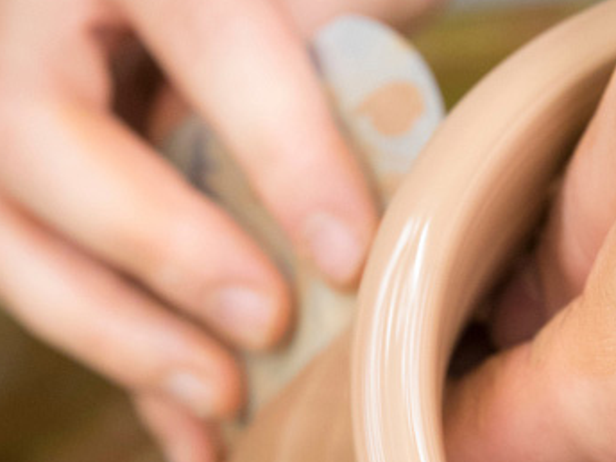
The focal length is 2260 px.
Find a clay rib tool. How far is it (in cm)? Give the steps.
Location: (382, 147)
Endpoints: (246, 418), (387, 27)
Size in pixels = √((387 - 246)² + (418 - 27)²) = 416 px
Real size ≈ 8.0 cm
Depth = focal length × real size / size in pixels = 2260 × 8.0 / 416 = 43.5 cm
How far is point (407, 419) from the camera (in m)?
0.350
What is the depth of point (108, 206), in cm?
47.1
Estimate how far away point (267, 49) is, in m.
0.445
